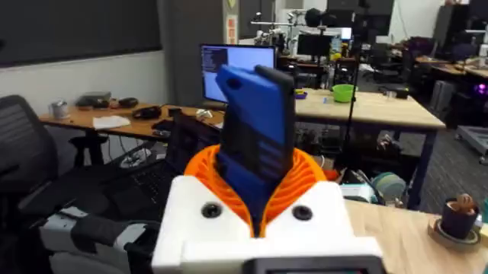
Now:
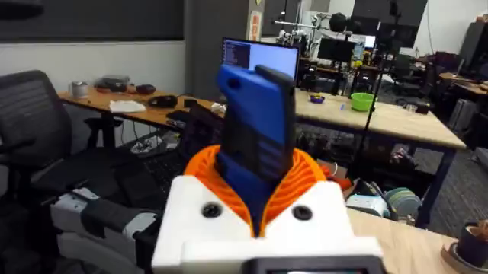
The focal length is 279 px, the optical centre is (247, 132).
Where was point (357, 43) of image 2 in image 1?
[334, 36]
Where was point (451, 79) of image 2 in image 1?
[428, 62]
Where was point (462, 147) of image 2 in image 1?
[443, 127]
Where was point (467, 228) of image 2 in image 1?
[448, 204]
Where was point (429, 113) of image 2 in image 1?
[409, 97]
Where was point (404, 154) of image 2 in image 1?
[390, 140]
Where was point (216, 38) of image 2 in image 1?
[194, 44]
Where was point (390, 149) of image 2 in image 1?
[376, 136]
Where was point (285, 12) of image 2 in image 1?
[261, 12]
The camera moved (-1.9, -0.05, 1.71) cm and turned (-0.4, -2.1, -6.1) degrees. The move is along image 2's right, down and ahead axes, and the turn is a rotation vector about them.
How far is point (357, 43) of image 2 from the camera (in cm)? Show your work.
Same point in image 1: (334, 36)
Lens distortion: small
With the camera's turn undone = (334, 36) rotated by (0.4, 2.1, 6.1) degrees = (356, 43)
Parallax in x = 356 - 357 = -1 px, too small to triangulate
Depth by eye: about 509.8 cm
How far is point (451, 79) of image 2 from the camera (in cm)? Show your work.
Same point in image 1: (428, 62)
Lens distortion: small
With the camera's turn undone = (428, 62) rotated by (0.4, 2.1, 6.1) degrees = (450, 79)
Parallax in x = 450 - 451 = -1 px, too small to triangulate
Depth by eye: about 518.1 cm
